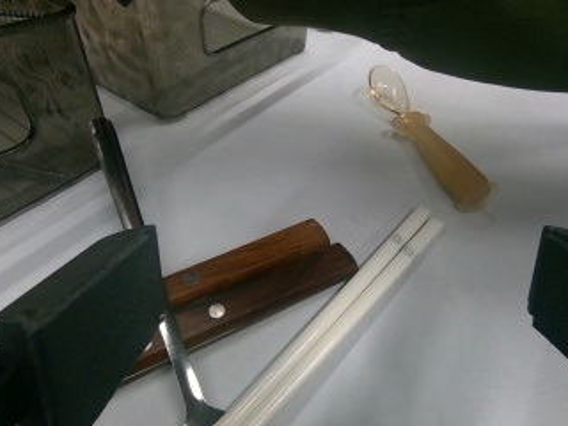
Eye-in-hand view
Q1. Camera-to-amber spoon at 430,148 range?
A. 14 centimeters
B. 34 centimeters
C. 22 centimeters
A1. C.

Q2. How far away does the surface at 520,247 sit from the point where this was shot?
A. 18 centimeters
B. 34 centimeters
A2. A.

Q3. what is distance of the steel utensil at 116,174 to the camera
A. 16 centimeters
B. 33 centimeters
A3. A.

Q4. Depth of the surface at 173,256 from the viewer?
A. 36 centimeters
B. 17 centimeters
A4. B.

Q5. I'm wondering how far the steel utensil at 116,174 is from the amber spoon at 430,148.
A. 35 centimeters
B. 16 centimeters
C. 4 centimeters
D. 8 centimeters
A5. B.

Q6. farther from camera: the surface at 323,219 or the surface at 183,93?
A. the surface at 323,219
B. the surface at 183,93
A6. B.

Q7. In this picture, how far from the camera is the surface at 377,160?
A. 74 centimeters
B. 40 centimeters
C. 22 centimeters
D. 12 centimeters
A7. C.

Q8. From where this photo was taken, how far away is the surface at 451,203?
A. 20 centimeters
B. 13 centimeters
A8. A.

